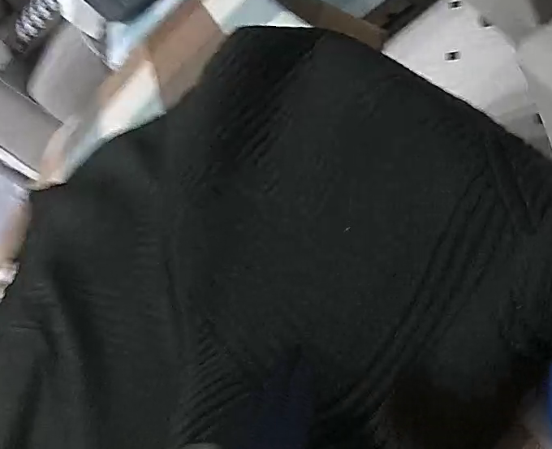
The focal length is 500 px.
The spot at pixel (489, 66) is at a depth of 81.7 centimeters.
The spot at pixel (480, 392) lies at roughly 12.6 centimeters from the camera.
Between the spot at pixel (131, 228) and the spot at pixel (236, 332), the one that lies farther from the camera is the spot at pixel (131, 228).
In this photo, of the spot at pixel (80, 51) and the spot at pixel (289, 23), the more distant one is the spot at pixel (80, 51).
